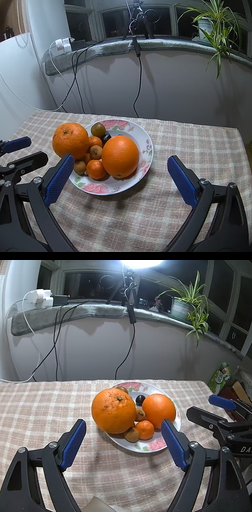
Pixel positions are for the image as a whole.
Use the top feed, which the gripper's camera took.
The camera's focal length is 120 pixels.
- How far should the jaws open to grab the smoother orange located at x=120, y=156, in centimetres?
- 6.1 cm
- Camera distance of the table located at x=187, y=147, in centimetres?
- 23.3 cm
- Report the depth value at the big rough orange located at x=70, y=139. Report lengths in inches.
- 7.5 in
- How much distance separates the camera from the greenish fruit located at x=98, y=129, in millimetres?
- 256 mm
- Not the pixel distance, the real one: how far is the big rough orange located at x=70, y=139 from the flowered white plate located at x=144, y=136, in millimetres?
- 144 mm
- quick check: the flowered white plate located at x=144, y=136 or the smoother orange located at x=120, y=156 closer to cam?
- the smoother orange
